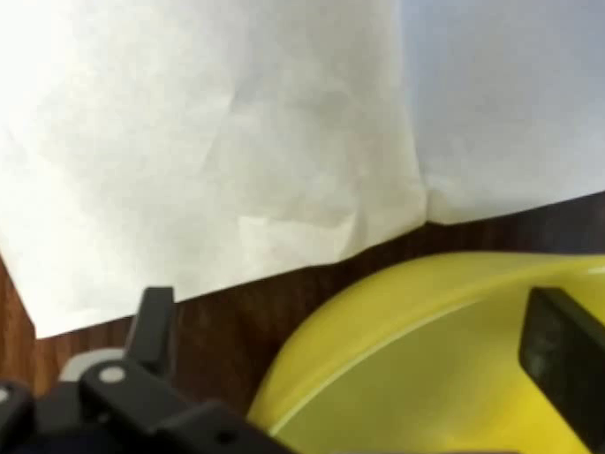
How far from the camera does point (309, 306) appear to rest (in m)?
0.203

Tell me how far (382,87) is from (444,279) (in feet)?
0.190

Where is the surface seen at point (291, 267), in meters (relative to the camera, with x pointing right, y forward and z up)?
(-0.003, 0.193, -0.012)

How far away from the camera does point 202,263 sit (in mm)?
187

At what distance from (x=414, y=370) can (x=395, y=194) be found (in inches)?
2.42

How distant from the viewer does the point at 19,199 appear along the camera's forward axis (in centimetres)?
16.7

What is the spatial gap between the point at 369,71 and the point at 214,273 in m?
0.071

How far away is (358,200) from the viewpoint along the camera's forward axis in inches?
7.54

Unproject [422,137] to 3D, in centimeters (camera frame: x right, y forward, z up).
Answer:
(3.3, 19.0, 2.5)

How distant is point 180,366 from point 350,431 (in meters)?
0.062

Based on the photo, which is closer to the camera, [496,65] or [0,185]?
[0,185]

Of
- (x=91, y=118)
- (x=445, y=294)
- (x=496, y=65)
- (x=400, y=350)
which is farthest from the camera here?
(x=400, y=350)

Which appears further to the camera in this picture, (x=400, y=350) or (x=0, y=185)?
(x=400, y=350)

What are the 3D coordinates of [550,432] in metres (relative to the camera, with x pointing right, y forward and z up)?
(0.087, 0.242, -0.073)

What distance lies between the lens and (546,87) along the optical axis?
193 millimetres

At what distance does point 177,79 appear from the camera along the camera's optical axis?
166 mm

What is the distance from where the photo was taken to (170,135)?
171mm

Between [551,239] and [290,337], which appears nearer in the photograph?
[290,337]

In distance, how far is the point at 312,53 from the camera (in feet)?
0.565

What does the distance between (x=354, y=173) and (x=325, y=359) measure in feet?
0.218

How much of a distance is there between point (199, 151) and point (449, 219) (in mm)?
79

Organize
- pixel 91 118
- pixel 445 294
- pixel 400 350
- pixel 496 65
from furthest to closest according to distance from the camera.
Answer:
pixel 400 350, pixel 496 65, pixel 91 118, pixel 445 294

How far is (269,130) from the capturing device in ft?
0.583
